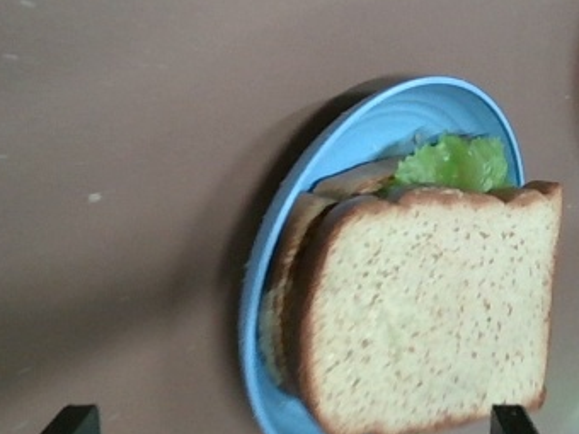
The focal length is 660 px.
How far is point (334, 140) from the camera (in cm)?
27.4
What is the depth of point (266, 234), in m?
0.263
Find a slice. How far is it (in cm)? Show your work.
Position in the image: (423, 290)
Edges: (420, 187), (430, 429)
Size in the image = √((430 − 420)² + (429 − 187)²) = 242 px
Real size ≈ 11.6 cm
Distance from the camera = focal length × real size ÷ size in the image = 660 × 11.6 ÷ 242 = 31.6 cm
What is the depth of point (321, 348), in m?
0.266
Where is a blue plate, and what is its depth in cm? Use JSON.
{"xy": [407, 114], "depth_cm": 32.7}
